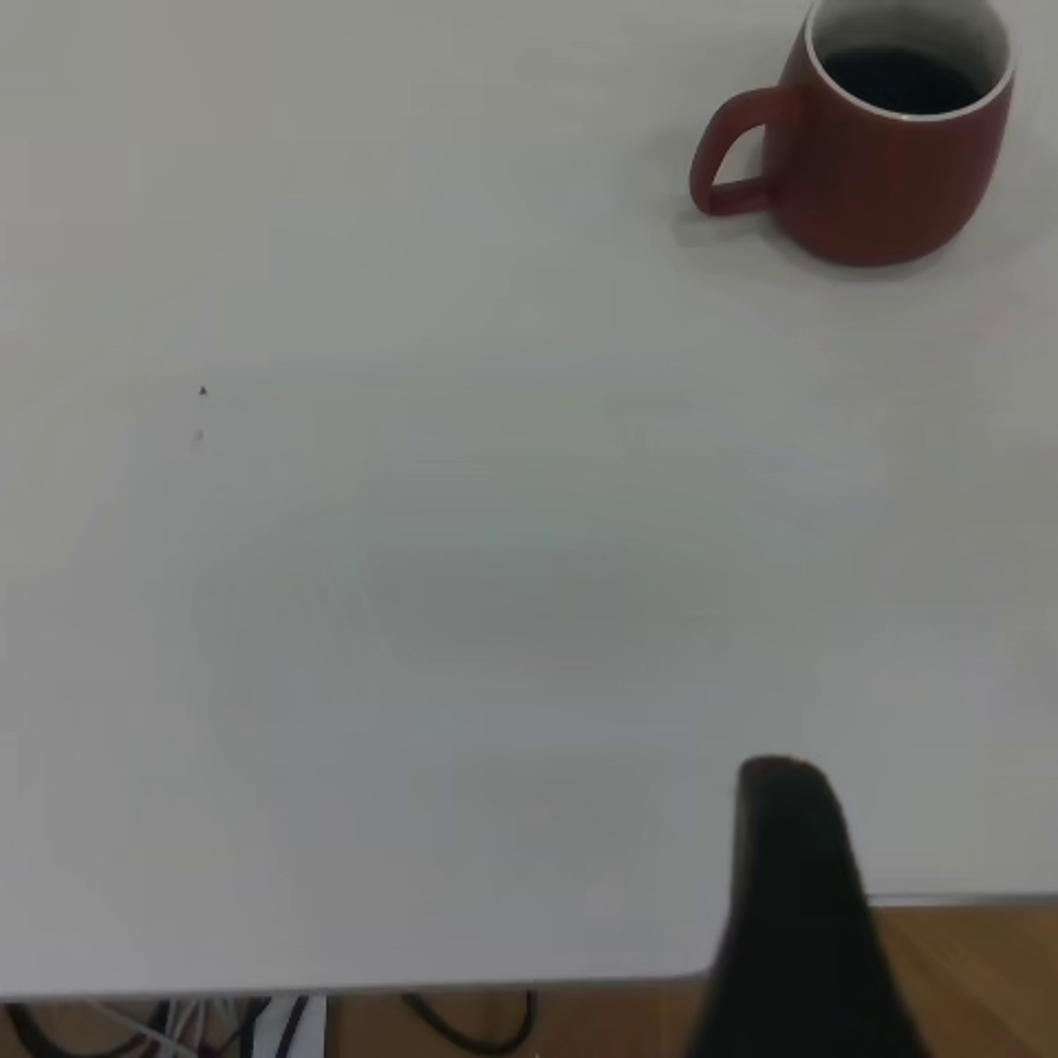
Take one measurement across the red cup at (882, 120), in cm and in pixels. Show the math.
Physical size ≈ 9.1 cm
Edge pixels: (781, 82), (995, 164)
Apparent size = √((995 − 781)² + (164 − 82)²) = 229 px
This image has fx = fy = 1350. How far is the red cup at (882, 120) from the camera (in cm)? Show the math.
Depth = focal length × physical size / apparent size = 1350 × 9.1 / 229 = 53.6 cm
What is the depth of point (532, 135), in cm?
61.1
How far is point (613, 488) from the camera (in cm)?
53.5
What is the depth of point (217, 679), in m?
0.50
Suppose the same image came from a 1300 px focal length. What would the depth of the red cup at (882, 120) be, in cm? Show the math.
Depth = focal length × physical size / apparent size = 1300 × 9.1 / 229 = 51.7 cm
